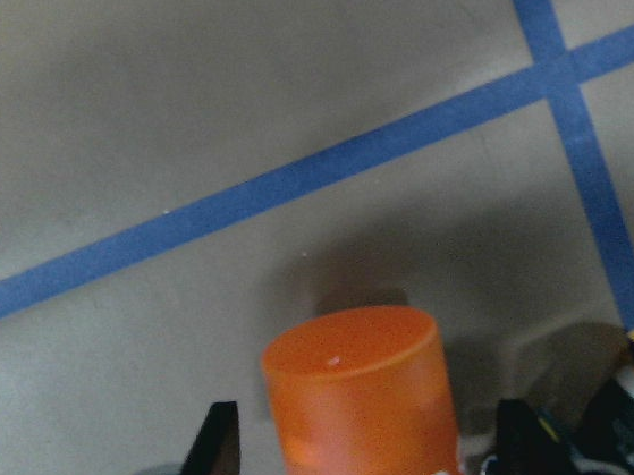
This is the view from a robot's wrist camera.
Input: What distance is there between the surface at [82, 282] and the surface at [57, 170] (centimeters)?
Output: 3.3 centimeters
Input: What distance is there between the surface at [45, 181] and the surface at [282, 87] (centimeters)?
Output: 7.3 centimeters
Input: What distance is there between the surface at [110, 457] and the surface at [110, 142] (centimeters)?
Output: 9.6 centimeters
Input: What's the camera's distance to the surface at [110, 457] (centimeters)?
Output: 16.4 centimeters
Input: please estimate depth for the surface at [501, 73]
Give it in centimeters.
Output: 14.5 centimeters
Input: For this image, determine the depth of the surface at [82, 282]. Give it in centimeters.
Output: 15.6 centimeters
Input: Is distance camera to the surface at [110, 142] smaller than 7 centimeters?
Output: No
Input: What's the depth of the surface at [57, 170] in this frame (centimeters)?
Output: 15.1 centimeters
